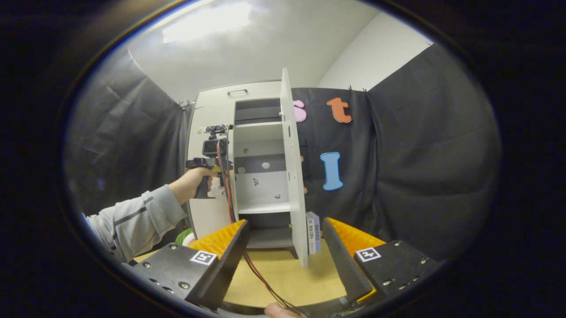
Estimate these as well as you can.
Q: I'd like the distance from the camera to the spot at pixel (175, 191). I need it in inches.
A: 8.7 inches
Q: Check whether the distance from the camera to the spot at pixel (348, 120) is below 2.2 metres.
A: yes
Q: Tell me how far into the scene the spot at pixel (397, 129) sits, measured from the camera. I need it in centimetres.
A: 75.7 centimetres
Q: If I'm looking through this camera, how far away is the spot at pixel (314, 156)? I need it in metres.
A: 1.004 metres
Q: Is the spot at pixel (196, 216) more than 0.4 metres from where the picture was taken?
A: yes
